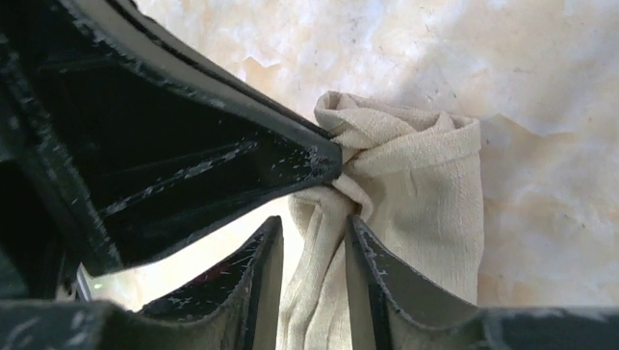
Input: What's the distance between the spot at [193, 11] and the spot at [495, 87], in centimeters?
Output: ~21.6cm
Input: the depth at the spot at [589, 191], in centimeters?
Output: Roughly 13.3cm.
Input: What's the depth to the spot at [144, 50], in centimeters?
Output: Approximately 9.8cm.
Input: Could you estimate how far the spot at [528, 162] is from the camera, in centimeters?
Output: I'd say 14.6cm.
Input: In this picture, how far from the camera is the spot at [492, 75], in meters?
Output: Approximately 0.156m.
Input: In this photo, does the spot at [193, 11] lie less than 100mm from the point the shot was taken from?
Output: No.
